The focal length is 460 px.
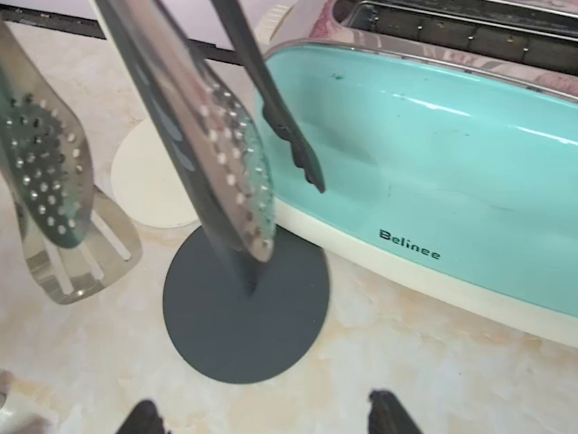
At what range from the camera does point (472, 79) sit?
22.7 centimetres

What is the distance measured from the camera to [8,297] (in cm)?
41.2

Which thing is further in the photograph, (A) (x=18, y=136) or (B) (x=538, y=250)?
(B) (x=538, y=250)

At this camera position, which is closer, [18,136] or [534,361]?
[18,136]

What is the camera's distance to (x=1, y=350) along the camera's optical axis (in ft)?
1.283

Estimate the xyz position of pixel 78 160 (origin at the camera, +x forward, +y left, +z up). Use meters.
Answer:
(0.160, 0.075, 0.019)

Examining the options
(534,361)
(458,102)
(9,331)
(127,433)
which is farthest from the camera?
(9,331)

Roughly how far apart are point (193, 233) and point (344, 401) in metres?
0.180

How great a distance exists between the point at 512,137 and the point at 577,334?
168 mm

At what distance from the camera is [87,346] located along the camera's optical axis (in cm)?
38.6

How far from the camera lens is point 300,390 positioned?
35.7 cm

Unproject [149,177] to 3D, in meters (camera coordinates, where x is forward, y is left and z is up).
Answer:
(0.455, 0.141, 0.039)

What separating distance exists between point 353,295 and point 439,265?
0.078 m

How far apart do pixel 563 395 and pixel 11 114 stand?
0.369m

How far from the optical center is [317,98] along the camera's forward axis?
263 millimetres

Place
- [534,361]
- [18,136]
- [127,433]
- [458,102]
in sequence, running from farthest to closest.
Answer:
[534,361]
[458,102]
[18,136]
[127,433]

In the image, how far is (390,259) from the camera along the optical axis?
359 millimetres

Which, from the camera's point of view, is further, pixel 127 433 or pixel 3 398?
pixel 3 398

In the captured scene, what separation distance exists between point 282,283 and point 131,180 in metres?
0.184

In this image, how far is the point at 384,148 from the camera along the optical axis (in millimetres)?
267

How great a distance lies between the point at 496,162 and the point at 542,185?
2.4 centimetres

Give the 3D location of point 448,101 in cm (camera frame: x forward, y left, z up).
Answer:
(23.2, -7.9, 5.5)

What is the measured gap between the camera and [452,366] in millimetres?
356
